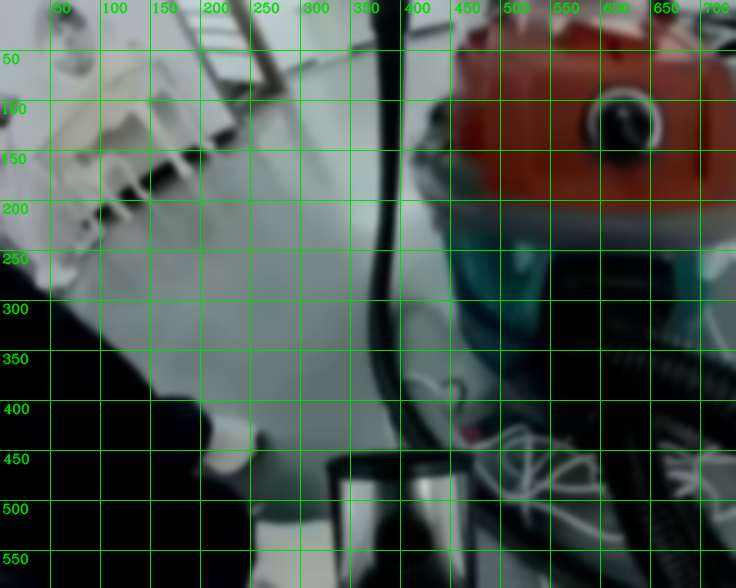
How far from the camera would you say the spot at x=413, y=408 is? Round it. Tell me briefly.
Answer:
Maybe 48 cm.
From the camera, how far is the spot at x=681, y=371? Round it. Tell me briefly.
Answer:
About 12 cm from the camera.
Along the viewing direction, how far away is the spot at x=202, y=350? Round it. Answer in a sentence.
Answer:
The camera is 85 cm from the spot at x=202, y=350.
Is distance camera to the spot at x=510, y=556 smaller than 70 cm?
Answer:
yes
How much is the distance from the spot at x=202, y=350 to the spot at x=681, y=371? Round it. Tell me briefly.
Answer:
Looks like 93 cm.
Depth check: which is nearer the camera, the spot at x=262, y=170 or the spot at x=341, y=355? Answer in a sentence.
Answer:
The spot at x=341, y=355 is closer.
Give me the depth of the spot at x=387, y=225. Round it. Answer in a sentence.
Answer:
I'd estimate 62 cm.
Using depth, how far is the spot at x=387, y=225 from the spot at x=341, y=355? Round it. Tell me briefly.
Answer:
roughly 25 cm
